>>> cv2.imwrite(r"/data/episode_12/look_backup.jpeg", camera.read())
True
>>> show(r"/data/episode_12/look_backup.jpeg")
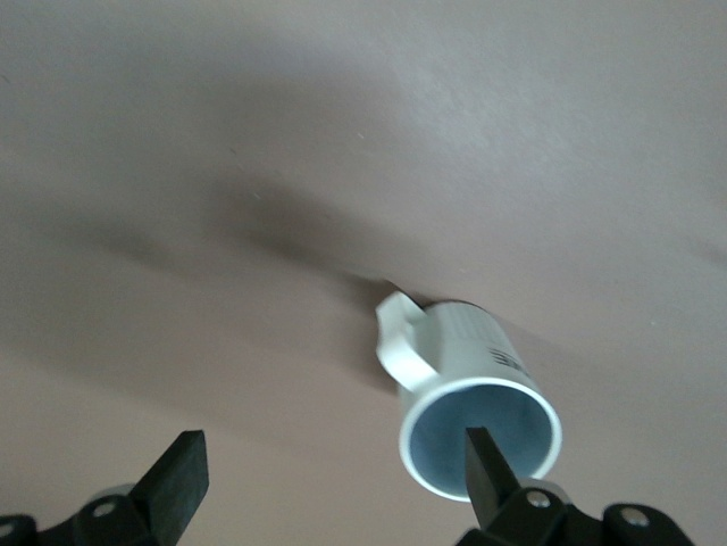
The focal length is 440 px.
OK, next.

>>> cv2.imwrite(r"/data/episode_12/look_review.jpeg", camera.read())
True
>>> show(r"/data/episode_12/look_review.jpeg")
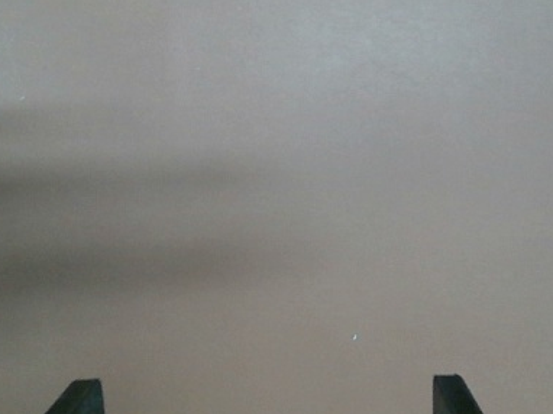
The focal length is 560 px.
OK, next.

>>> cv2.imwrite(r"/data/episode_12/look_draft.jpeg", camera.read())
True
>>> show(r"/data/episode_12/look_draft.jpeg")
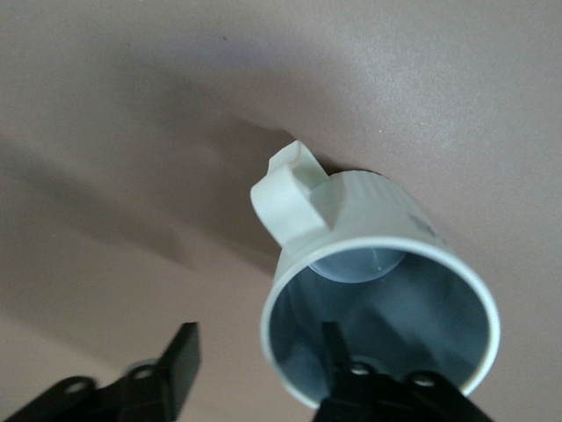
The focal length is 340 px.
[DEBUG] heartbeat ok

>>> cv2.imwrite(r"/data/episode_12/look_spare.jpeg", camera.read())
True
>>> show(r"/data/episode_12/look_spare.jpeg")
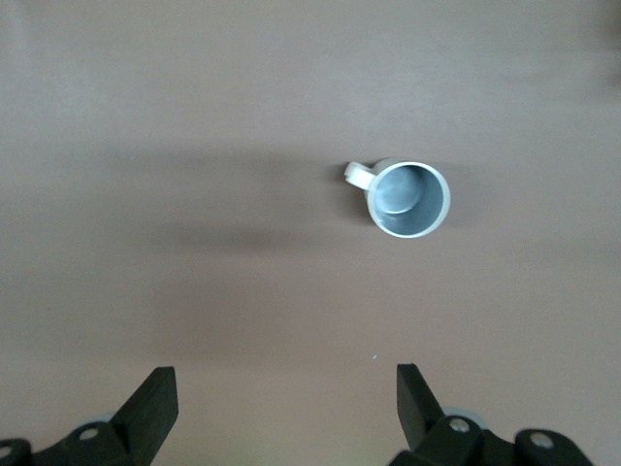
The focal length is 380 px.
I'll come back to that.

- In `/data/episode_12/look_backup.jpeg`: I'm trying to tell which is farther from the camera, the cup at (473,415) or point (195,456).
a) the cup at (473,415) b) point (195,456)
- a) the cup at (473,415)
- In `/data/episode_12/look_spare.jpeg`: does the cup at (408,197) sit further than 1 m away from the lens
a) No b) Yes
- a) No
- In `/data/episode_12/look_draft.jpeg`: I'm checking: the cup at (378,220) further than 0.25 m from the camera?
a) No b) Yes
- a) No
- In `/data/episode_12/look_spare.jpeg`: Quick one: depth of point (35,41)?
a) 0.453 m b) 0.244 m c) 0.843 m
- a) 0.453 m
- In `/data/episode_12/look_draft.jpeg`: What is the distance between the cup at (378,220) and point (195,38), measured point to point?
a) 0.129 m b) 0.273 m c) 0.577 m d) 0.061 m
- a) 0.129 m
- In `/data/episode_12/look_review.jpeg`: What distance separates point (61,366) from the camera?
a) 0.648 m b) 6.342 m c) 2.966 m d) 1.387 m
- a) 0.648 m
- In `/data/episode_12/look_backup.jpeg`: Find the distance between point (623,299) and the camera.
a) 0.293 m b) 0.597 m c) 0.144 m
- a) 0.293 m
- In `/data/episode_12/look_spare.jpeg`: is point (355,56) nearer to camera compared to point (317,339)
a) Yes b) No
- a) Yes
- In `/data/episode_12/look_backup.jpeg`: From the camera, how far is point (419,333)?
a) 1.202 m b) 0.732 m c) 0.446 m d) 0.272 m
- d) 0.272 m
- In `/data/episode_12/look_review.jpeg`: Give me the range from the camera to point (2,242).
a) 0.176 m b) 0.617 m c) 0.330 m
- b) 0.617 m
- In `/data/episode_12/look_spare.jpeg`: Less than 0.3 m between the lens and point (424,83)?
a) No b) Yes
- a) No
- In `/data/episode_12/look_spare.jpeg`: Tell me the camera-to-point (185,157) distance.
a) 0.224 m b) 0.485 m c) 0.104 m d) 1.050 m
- b) 0.485 m
